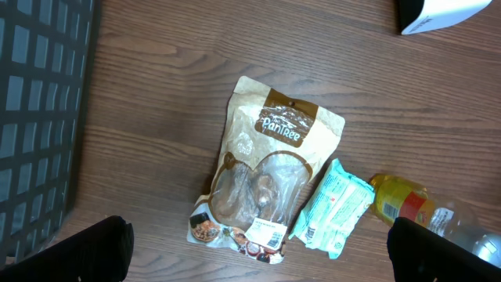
### Say whether the arm needs to shift left or right to align with the teal packet. Tell me briefly.
Hmm, right.

### In this image, is the brown snack bag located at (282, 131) less than 45 cm from the tips of the fingers? Return a boolean.
True

### Still short of the teal packet after the jaws advance 30 cm straight ahead? Return a boolean.
False

